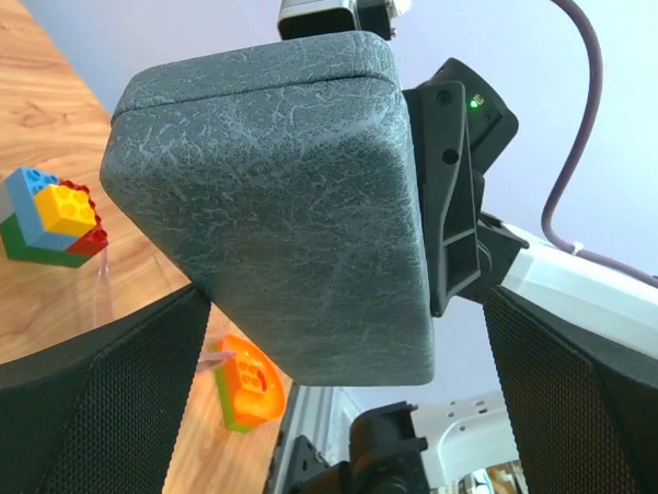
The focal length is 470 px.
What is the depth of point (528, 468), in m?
0.114
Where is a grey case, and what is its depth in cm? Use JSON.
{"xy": [258, 170], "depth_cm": 8.5}
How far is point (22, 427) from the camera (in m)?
0.065
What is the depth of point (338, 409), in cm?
72.6
